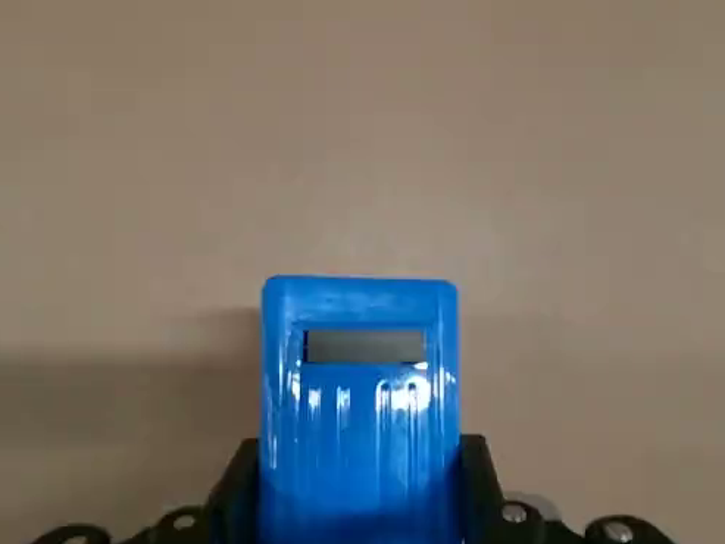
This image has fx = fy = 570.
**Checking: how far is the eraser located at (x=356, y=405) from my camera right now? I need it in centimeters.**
Maybe 13.8 centimeters.

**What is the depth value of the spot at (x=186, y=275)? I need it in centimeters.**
Somewhere near 22.4 centimeters.

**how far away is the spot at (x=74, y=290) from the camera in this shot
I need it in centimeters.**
Roughly 21.8 centimeters from the viewpoint.

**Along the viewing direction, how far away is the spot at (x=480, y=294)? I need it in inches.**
About 9.4 inches from the camera.

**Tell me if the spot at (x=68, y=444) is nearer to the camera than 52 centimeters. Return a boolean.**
True

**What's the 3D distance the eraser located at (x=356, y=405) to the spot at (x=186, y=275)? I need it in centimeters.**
Close to 11.3 centimeters.

